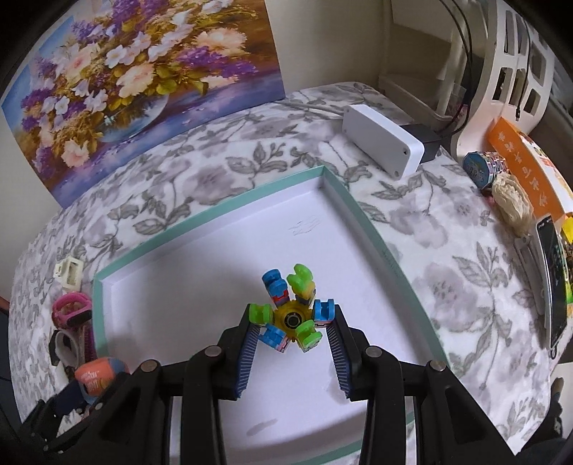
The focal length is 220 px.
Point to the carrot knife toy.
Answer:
(99, 374)

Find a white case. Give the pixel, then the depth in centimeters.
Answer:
(381, 145), 21.9 centimeters

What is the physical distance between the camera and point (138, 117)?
0.893 ft

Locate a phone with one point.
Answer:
[553,279]

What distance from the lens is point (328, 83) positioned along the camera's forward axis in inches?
15.01

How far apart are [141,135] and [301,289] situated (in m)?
0.424

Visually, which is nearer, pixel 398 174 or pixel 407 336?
pixel 407 336

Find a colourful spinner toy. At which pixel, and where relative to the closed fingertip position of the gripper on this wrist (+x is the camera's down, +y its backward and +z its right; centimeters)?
(292, 311), offset (-0.6, 2.1, 0.0)

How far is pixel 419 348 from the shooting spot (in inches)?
5.79

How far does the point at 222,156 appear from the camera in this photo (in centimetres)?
27.5

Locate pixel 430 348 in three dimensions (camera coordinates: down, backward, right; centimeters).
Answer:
(7.6, -13.6, 11.0)

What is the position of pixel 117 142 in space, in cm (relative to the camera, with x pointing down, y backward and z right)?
(-21.4, -29.0, -33.7)

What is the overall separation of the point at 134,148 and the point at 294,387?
469 mm

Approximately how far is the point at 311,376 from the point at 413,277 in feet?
0.411

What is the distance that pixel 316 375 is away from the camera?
0.153 meters

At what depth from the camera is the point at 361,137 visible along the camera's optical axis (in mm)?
243

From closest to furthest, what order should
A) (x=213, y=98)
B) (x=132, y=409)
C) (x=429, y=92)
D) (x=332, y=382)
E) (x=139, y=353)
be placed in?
(x=132, y=409), (x=332, y=382), (x=139, y=353), (x=213, y=98), (x=429, y=92)

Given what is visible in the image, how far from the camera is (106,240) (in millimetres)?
247

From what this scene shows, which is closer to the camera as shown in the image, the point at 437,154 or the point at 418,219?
the point at 418,219

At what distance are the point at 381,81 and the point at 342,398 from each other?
60.8 centimetres

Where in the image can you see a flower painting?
[143, 82]

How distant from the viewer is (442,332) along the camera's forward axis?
0.502ft
